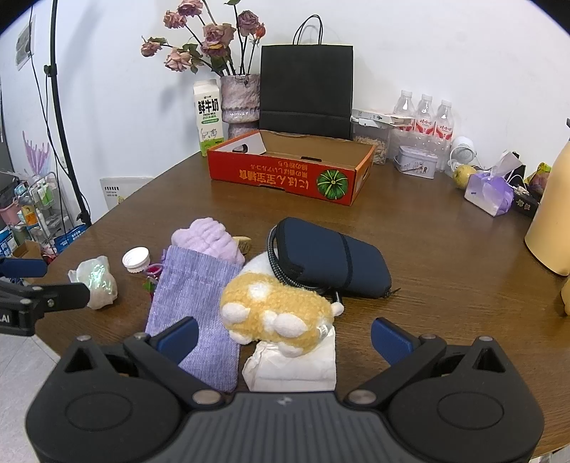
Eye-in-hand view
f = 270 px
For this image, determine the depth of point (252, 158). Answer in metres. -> 0.486 metres
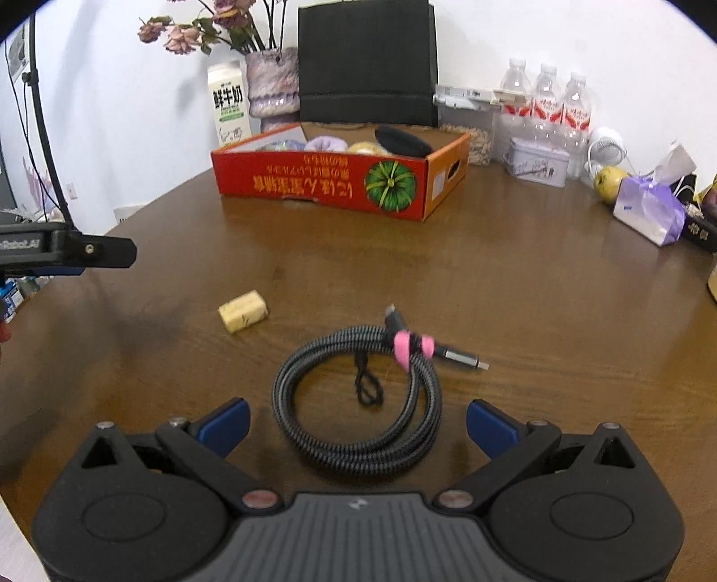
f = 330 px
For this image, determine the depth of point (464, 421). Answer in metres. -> 0.165 metres
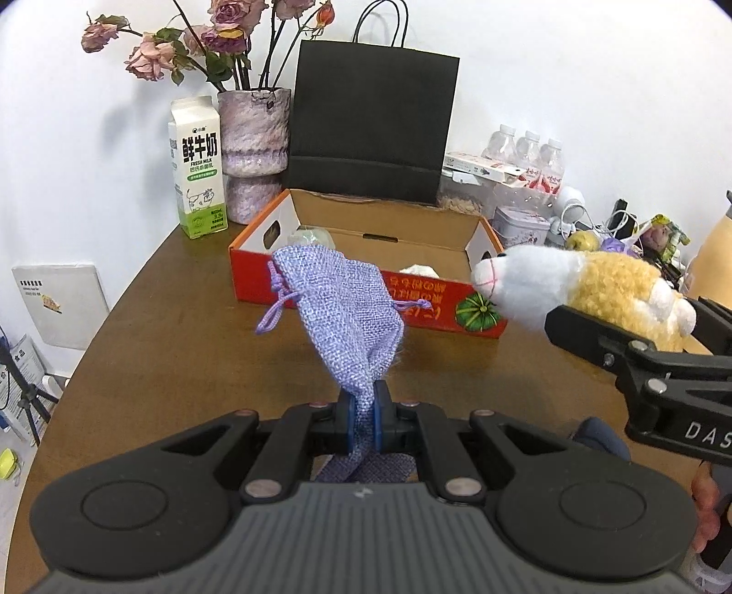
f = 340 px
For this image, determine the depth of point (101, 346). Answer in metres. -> 0.301 metres
